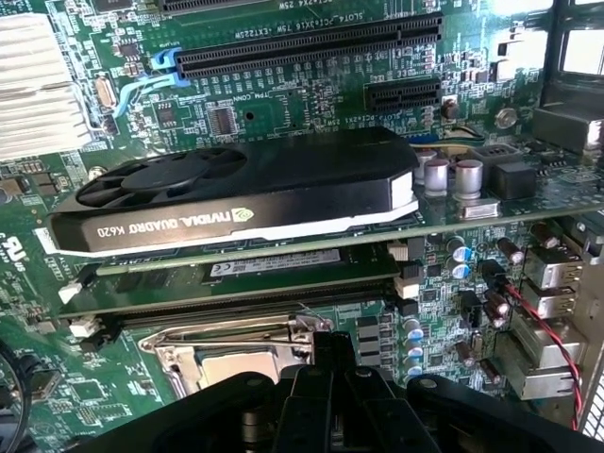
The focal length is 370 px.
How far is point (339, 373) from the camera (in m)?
0.114
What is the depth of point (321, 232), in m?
0.086
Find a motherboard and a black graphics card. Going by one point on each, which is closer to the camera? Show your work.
Motherboard: pixel (283, 104), depth ≈ 14.1 cm
Black graphics card: pixel (236, 193), depth ≈ 8.3 cm
Comparison: 8.3 < 14.1
Answer: black graphics card
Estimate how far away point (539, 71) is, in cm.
13.7
